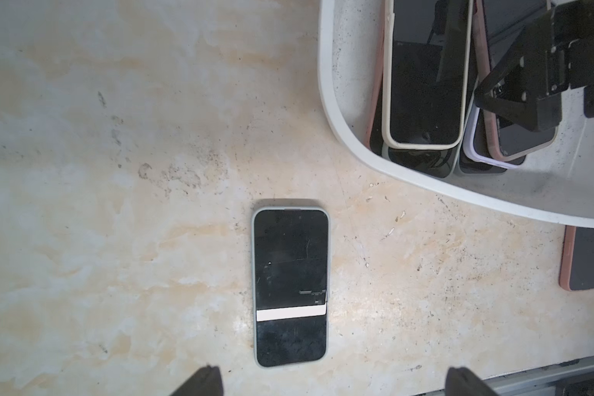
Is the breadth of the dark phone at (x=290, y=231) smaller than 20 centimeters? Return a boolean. true
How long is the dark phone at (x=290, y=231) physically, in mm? about 143 millimeters
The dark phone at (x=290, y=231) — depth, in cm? about 24 centimeters
